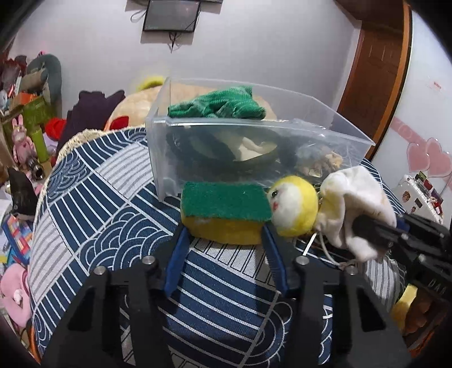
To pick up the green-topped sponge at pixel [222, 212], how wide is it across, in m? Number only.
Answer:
0.060
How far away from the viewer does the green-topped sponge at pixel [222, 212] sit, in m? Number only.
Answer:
0.110
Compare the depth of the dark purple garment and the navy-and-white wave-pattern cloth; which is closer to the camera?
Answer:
navy-and-white wave-pattern cloth
